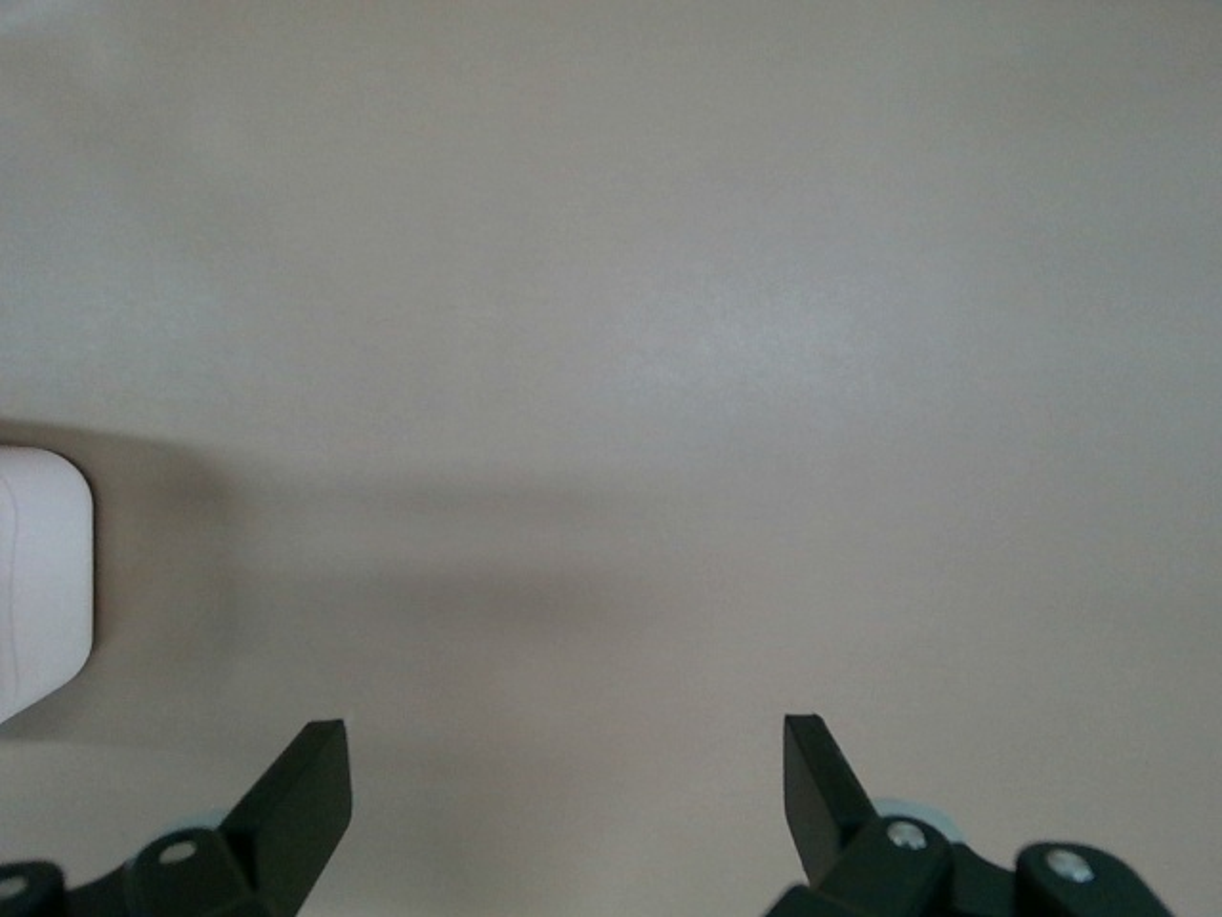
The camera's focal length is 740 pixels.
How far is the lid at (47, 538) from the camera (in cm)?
55.1
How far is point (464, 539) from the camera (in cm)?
58.8
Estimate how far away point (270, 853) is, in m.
0.118
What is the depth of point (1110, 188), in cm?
55.2
